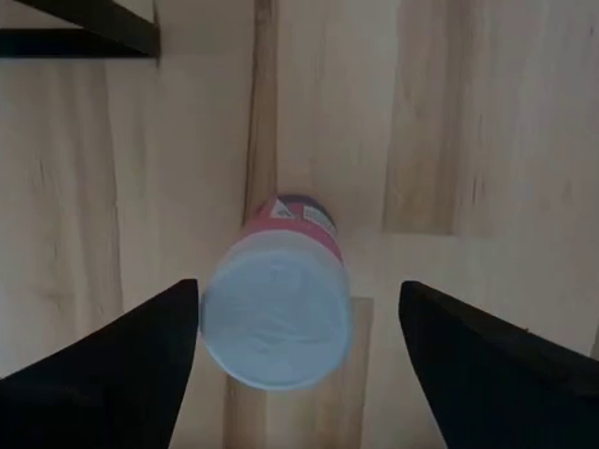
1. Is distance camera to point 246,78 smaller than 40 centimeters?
Yes.
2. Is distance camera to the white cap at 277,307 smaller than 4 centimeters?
No.
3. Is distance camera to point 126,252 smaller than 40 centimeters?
Yes.
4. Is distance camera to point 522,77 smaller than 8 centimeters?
No.
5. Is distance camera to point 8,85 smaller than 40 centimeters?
Yes.
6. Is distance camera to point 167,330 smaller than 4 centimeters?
No.
